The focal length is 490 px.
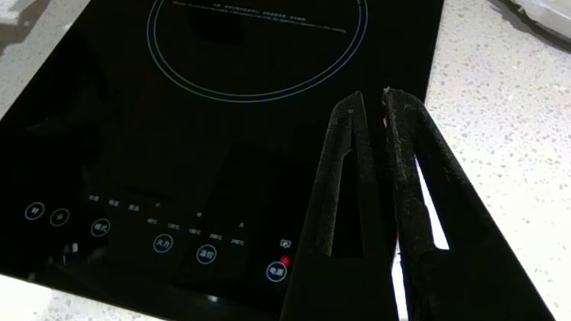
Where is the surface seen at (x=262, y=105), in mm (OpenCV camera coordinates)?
(-16, -43, 379)

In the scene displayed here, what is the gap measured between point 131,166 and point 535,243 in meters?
0.282

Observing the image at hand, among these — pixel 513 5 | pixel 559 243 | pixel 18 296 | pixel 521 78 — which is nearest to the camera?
pixel 559 243

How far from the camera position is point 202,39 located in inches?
16.52

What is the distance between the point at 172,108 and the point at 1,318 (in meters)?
0.171

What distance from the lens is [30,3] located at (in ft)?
1.553

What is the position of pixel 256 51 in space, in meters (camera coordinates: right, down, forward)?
(-0.023, -0.090, 0.406)

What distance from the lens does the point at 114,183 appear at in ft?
1.189

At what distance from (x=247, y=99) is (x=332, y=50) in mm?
82

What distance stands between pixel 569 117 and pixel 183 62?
0.308 metres

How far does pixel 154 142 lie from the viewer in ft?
1.229

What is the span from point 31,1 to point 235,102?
0.239 meters

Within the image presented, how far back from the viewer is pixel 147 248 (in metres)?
0.335

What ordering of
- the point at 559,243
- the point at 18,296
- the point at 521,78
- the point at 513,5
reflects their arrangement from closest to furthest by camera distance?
the point at 559,243
the point at 18,296
the point at 521,78
the point at 513,5

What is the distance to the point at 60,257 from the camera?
13.43 inches

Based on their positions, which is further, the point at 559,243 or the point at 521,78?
the point at 521,78

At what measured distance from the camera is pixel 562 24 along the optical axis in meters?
0.355

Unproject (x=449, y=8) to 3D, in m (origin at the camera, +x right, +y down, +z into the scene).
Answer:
(0.144, -0.133, 0.410)

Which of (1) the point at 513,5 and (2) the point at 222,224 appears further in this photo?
(1) the point at 513,5

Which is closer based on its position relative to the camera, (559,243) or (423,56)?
(559,243)

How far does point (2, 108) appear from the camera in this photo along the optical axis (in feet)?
1.359

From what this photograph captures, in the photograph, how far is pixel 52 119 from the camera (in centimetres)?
39.8

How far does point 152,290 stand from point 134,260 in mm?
24
